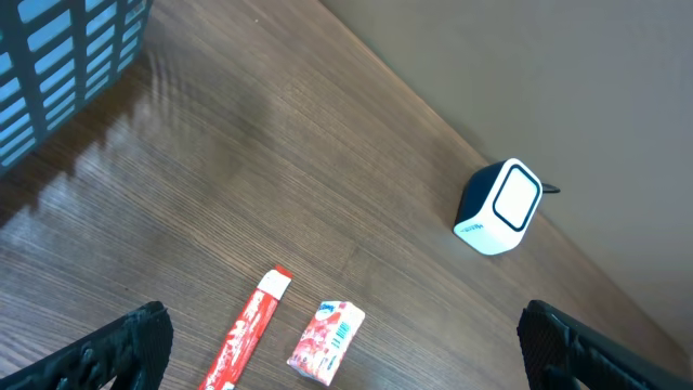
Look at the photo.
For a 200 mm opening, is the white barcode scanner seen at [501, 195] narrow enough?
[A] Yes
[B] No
A
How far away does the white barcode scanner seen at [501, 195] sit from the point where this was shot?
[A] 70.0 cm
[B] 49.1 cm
B
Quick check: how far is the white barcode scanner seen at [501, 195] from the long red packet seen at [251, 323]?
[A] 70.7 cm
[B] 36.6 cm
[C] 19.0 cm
B
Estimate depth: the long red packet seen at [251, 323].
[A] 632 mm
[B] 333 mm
B
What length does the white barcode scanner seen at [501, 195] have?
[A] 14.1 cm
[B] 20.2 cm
A
